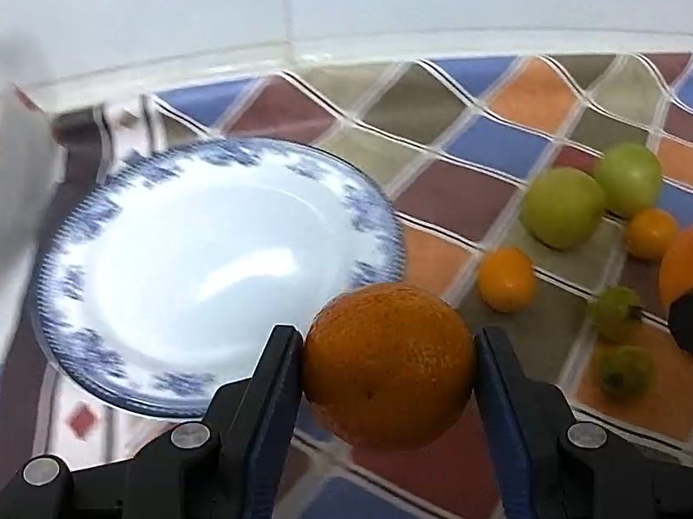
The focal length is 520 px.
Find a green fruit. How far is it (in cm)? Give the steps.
Position in the image: (563, 203)
Edge pixels: (543, 242), (582, 171)
Size in pixels = sqrt((582 - 543)^2 + (242 - 171)^2) = 81 px
Physical size: about 4.8 cm
Depth = focal length * physical size / size in pixels = 520 * 4.8 / 81 = 30.8 cm
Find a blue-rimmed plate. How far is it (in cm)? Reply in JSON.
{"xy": [166, 283], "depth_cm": 27.4}
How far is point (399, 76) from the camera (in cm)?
40.2
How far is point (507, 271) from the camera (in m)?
0.26
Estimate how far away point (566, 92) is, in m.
0.44
